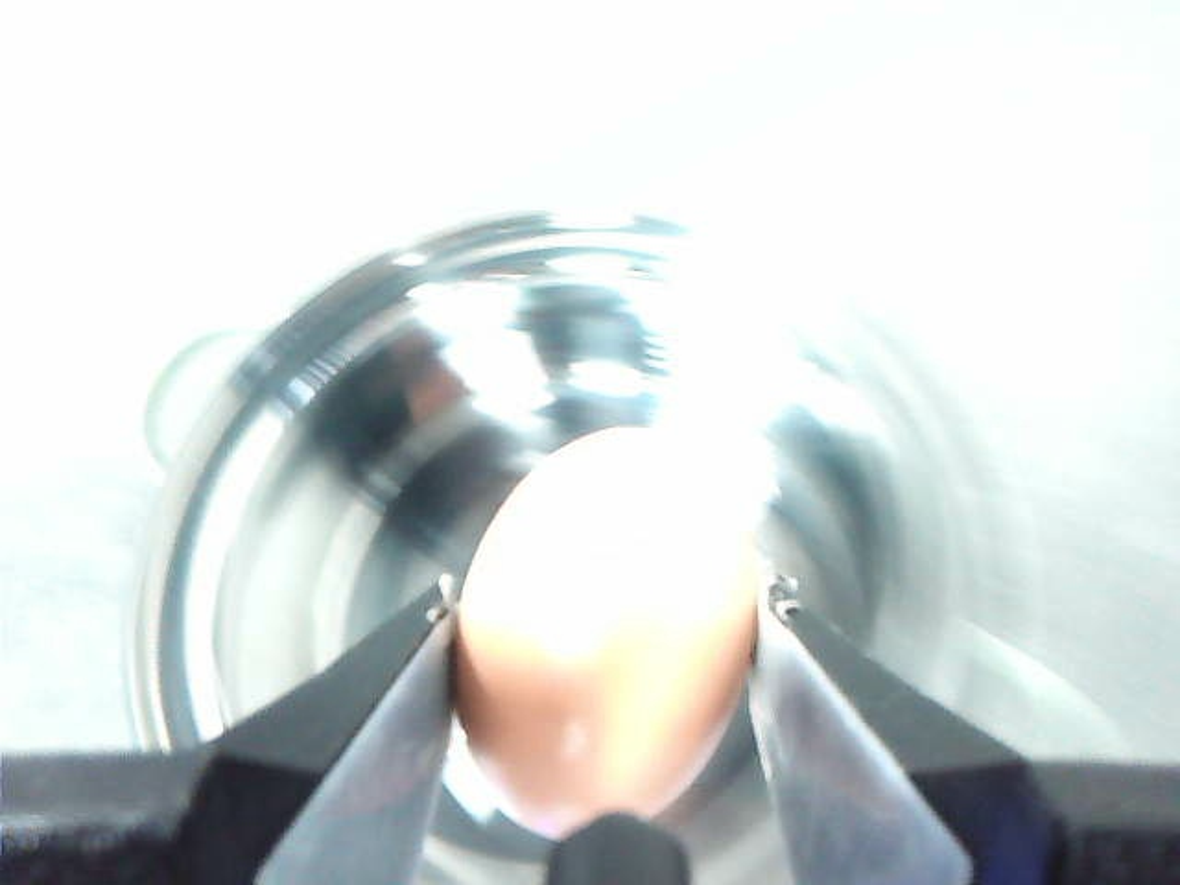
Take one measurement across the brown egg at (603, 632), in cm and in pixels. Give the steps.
True size ≈ 4.1 cm
Edge pixels: (457, 621), (751, 645)
Size in pixels = sqrt((751 - 457)^2 + (645 - 621)^2) = 295 px
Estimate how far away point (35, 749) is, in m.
0.340
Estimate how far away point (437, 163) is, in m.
0.441
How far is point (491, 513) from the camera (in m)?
0.311
